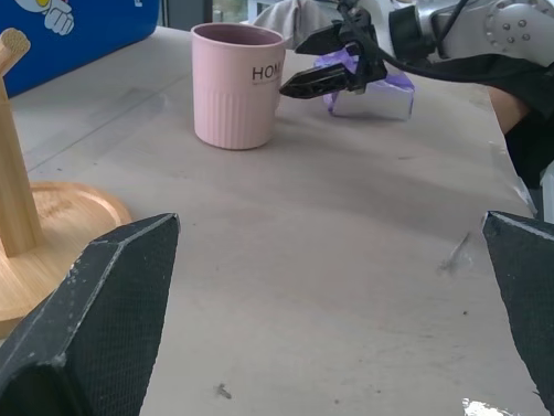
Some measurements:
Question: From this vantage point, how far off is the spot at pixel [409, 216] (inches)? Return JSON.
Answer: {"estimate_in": 12.8}

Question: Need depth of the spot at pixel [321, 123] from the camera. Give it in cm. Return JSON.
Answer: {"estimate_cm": 44.9}

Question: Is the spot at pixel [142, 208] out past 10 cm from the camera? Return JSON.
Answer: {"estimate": true}

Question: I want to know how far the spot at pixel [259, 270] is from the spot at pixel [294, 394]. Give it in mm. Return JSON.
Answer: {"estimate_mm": 81}

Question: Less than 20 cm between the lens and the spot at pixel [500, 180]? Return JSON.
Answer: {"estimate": false}

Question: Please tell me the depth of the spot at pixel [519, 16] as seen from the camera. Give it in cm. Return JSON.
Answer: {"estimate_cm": 29.0}

